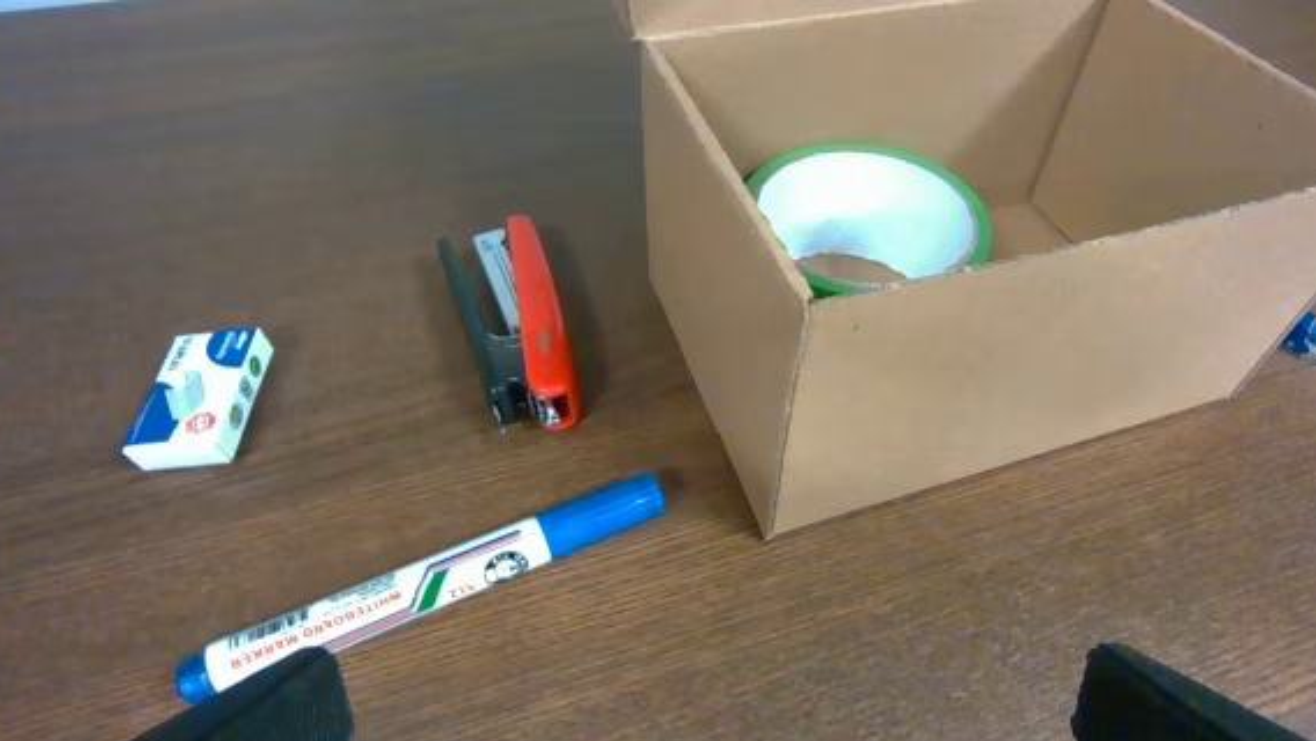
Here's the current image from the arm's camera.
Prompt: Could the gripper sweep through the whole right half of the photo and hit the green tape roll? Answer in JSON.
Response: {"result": "yes"}

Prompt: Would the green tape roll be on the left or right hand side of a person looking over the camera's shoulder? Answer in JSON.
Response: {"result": "right"}

